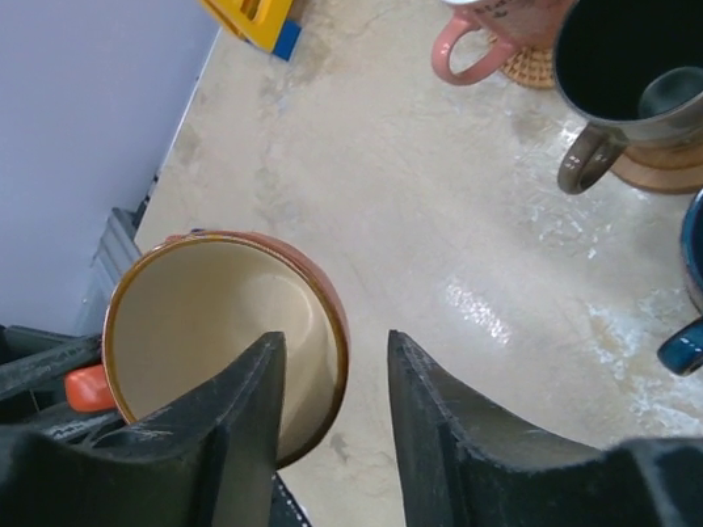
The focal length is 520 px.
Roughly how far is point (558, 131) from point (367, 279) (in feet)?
0.540

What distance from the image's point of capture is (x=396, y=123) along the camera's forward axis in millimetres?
388

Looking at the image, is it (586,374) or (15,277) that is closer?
(586,374)

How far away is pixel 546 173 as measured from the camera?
1.017 ft

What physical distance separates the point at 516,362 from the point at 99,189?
558 millimetres

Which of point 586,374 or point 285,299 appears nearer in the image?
point 285,299

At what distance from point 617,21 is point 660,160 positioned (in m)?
0.077

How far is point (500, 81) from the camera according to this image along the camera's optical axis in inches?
13.24

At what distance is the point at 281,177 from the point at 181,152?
0.187 meters

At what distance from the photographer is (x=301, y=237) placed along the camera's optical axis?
0.444 metres

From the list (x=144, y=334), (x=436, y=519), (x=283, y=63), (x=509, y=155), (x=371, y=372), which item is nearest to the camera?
(x=436, y=519)

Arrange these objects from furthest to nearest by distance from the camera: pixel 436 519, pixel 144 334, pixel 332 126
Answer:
pixel 332 126 > pixel 144 334 > pixel 436 519

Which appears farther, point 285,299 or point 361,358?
point 361,358

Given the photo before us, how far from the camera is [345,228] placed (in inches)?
16.20

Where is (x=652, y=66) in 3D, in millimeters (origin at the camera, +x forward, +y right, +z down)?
(256, 147, -96)

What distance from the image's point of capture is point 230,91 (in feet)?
1.759

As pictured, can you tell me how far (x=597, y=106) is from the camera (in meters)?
0.233

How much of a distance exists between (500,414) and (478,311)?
0.821 ft

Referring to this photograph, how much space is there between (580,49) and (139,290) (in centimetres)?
20.4

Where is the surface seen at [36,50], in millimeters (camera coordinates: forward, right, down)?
(522, -323, -219)

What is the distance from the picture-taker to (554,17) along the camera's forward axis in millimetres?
270

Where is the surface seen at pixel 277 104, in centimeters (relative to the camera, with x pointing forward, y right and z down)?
(48.3, -6.9, -14.8)

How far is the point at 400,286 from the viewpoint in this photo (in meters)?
0.371
